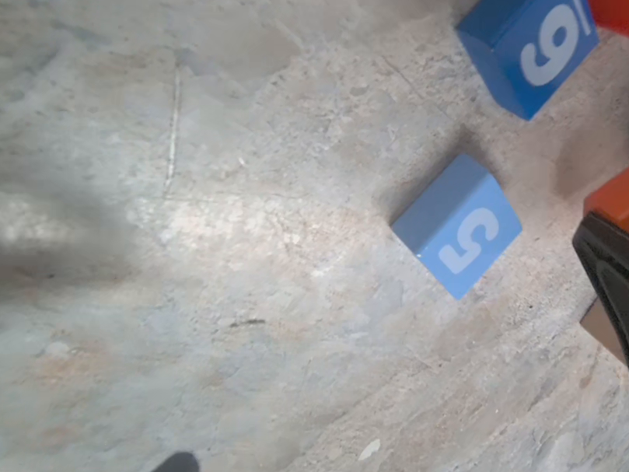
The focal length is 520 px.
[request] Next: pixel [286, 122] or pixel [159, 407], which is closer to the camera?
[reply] Pixel [286, 122] is closest.
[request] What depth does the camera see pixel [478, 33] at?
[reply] About 0.116 m.
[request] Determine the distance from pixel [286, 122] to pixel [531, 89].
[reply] 0.062 m
